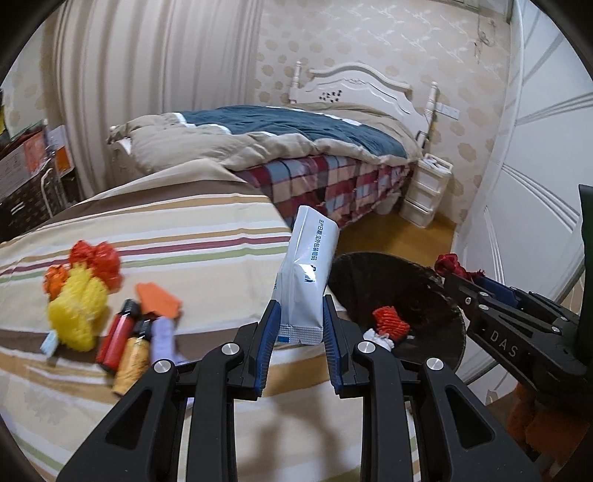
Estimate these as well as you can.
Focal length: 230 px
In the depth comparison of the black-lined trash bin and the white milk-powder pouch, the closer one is the white milk-powder pouch.
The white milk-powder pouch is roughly 2.7 centimetres across.
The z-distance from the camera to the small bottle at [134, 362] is 11.8 centimetres.
